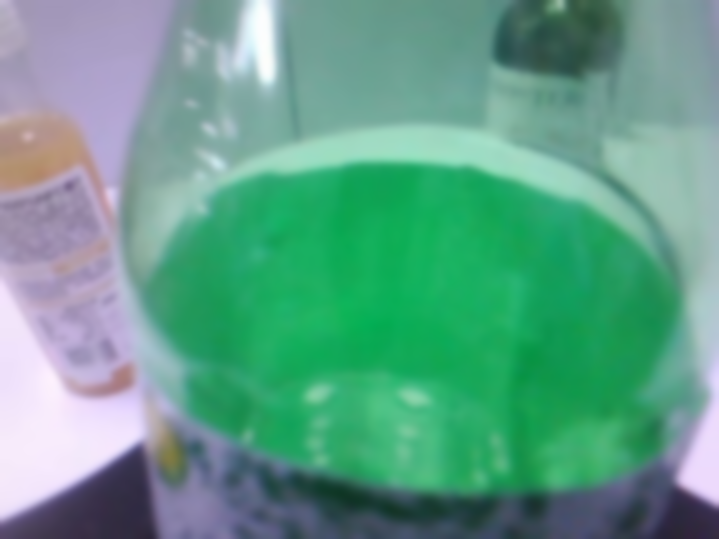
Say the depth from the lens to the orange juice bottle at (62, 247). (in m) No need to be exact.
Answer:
0.23 metres.
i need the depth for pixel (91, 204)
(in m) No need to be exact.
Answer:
0.23 metres.
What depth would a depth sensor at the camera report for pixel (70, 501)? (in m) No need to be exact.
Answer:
0.07 metres.
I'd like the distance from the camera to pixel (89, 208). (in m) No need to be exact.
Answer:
0.23 metres.
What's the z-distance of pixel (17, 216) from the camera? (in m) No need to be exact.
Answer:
0.22 metres.
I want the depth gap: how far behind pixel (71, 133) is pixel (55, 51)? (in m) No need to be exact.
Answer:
0.18 metres.
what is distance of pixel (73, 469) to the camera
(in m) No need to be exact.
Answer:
0.23 metres.
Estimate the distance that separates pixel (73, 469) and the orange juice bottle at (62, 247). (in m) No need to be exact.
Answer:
0.09 metres.
